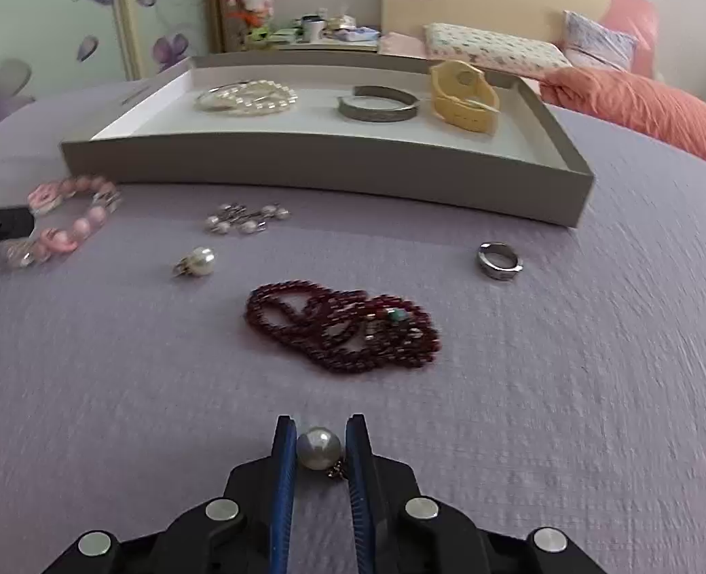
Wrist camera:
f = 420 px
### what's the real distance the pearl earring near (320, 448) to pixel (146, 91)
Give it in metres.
around 0.337 metres

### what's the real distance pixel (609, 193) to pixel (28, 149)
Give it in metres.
around 0.508 metres

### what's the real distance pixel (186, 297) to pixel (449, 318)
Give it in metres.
around 0.109 metres

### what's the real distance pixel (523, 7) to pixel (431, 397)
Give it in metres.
around 2.238 metres

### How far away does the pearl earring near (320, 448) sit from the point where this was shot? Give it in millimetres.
around 114 millimetres

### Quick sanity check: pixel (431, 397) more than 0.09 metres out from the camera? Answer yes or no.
yes

